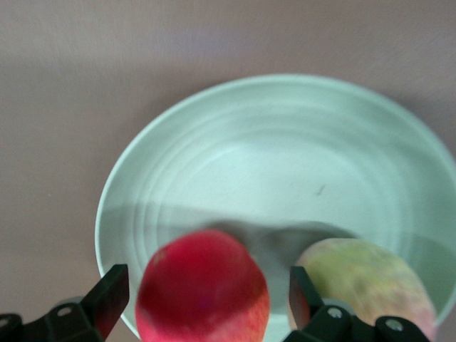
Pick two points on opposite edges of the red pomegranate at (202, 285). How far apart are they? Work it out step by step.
Actual span: about 6.8 cm
Endpoints: (140, 285), (266, 285)
Span in pixels = 266 - 140 = 126 px
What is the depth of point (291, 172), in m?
0.174
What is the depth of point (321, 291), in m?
0.140
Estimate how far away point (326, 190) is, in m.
0.176
